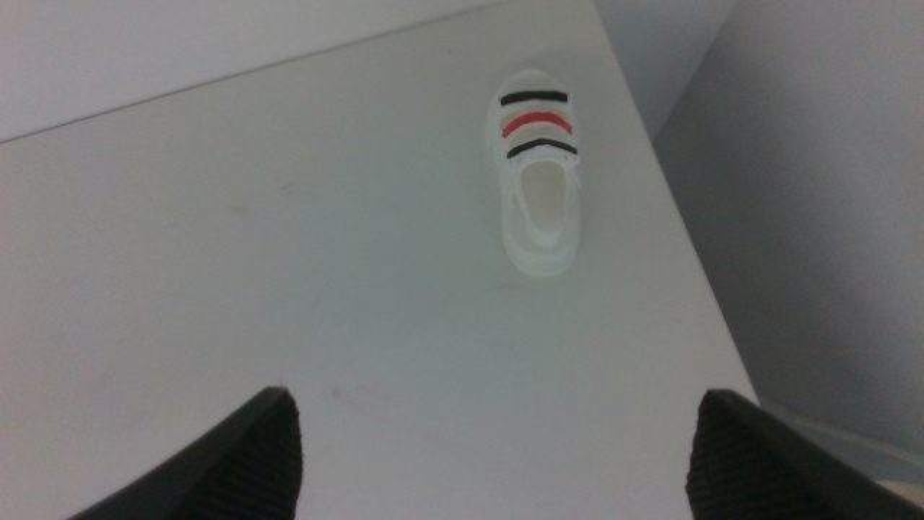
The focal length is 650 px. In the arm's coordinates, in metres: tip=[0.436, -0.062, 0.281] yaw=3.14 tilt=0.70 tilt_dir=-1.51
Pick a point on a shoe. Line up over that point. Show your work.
Shoe: pixel (540, 179)
Going straight down, the gripper lands at: (499, 479)
Offset right in the picture ≈ 0.029 m
Offset up in the picture ≈ 0.175 m
Picture right, in the arm's axes = (cos(yaw), sin(yaw)) = (cos(3.14), sin(3.14)) = (-1.000, 0.002)
Picture up, in the arm's axes = (-sin(yaw), cos(yaw)) = (-0.002, -1.000)
Move = offset right × picture right + offset up × picture up = 0.029 × (-1.000, 0.002) + 0.175 × (-0.002, -1.000) = (-0.029, -0.175) m
Goal = tip + move = (0.436, -0.062) + (-0.029, -0.175) = (0.407, -0.237) m
Length of the move = √((-0.029)² + (-0.175)²) = 0.177 m
Lined up before moving (within 0.02 m)? 0.177 ≥ 0.02, so no
